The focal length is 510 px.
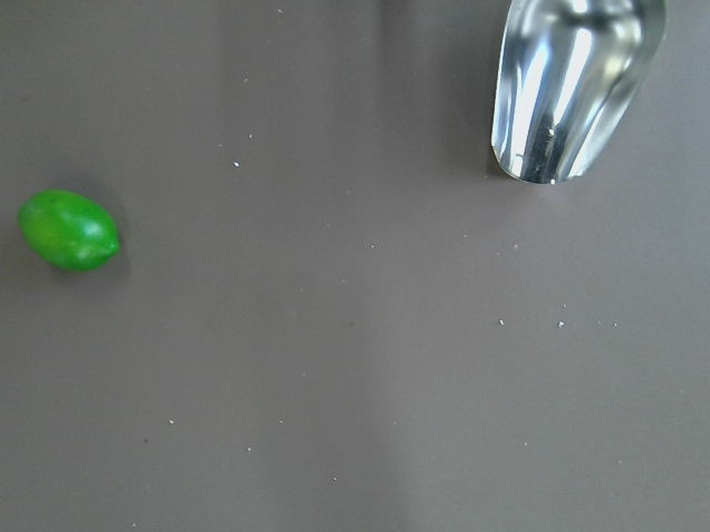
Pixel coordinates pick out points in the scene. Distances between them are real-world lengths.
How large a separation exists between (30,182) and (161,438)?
0.22 metres

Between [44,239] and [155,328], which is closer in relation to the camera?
[44,239]

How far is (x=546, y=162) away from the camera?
349mm

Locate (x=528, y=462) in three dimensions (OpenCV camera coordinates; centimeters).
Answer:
(12.2, 14.0, 36.2)

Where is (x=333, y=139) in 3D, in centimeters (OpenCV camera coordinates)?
(-1.7, -9.2, 37.6)

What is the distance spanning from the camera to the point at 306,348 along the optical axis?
377mm

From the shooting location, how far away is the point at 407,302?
370 mm

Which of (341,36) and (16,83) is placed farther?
(16,83)

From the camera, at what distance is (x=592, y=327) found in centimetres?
35.8

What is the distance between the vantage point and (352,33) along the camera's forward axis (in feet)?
1.23

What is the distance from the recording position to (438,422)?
14.49 inches

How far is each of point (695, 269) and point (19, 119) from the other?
1.680 ft

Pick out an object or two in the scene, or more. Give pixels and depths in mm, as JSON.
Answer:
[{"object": "green lemon", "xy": [68, 229], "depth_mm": 348}]

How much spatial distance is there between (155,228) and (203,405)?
0.14 m

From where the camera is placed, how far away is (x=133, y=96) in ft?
1.28

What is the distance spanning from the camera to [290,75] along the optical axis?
1.243 ft

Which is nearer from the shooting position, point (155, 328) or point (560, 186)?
point (560, 186)

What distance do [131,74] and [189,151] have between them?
0.247 feet
